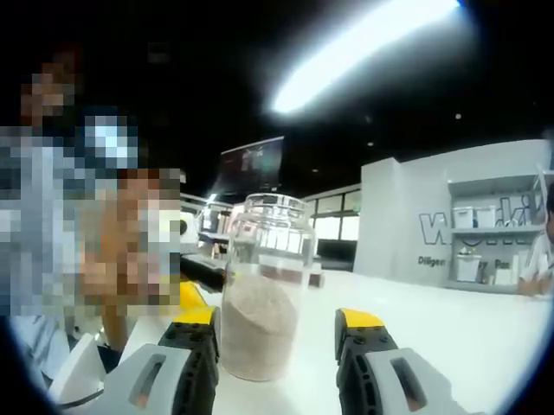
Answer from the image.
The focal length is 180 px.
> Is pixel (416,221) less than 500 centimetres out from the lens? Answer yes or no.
Yes
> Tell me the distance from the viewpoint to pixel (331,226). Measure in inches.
Roughly 174.6 inches.
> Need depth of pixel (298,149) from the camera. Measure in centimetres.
Pixel (298,149) sits about 315.0 centimetres away.
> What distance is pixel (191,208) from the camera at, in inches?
221.6 inches or so.
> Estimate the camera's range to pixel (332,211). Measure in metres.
Around 4.495 metres.
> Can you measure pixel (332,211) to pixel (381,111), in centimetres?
Approximately 295.8 centimetres.
